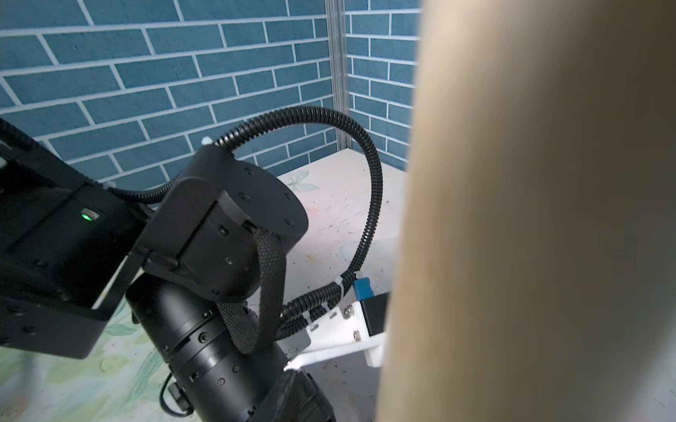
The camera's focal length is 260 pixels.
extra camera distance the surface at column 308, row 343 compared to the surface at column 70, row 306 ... 5.0cm
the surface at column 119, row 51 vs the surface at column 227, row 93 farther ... The surface at column 227, row 93
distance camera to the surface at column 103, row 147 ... 50.6cm
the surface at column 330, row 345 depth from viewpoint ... 18.2cm
